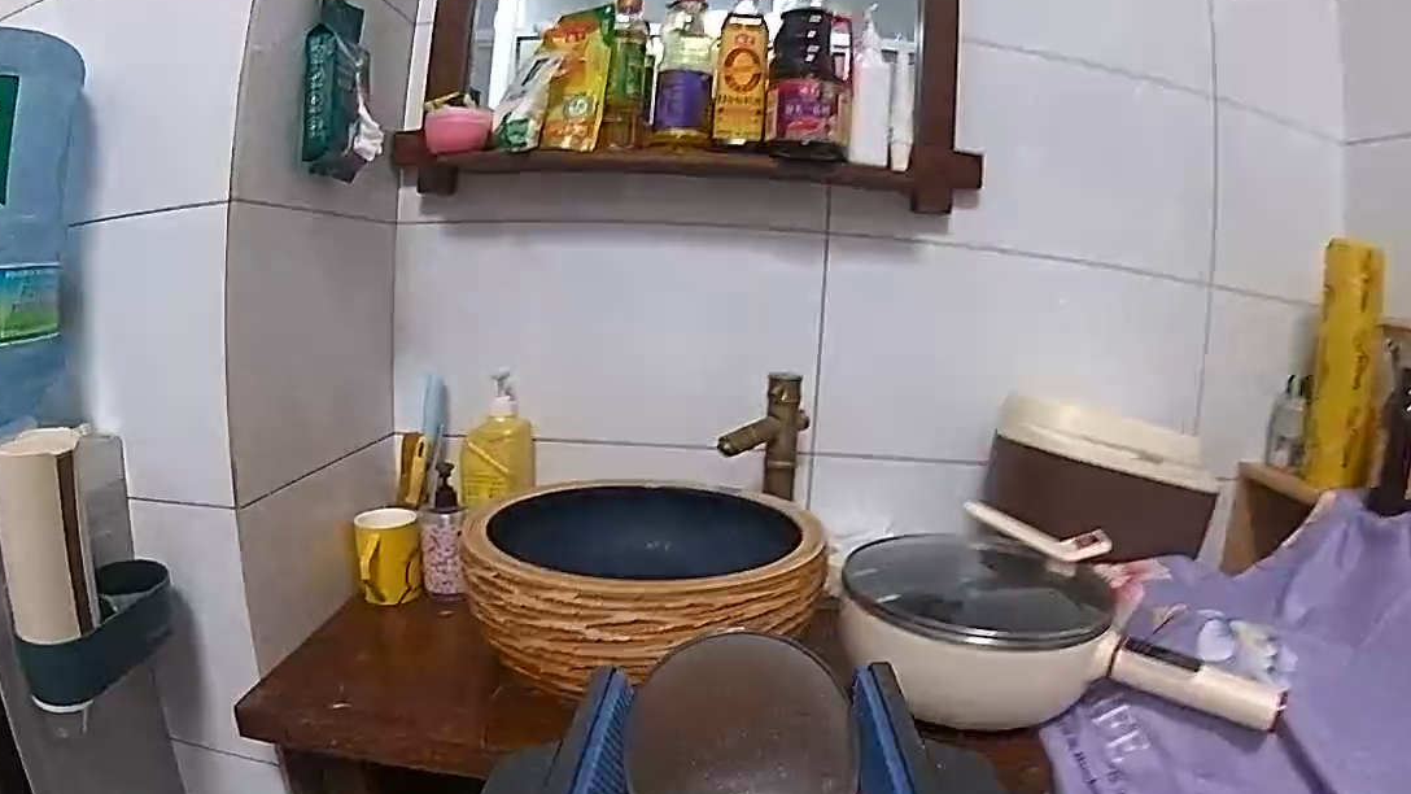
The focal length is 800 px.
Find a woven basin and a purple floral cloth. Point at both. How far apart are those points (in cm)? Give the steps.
Woven basin: pixel (646, 588), depth ≈ 66.3 cm
Purple floral cloth: pixel (1389, 754), depth ≈ 56.2 cm
Gap in the image plane ≈ 74.5 cm
Depth gap = 66.3 − 56.2 = 10.1 cm
Straight-line distance = √(gap in the image plane² + depth gap²) = √(74.5² + 10.1²) = 75.2 cm
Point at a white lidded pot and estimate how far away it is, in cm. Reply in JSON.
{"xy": [977, 633], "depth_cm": 65.8}
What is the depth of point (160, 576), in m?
0.637
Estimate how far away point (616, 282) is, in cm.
102.1
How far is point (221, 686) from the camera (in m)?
0.710
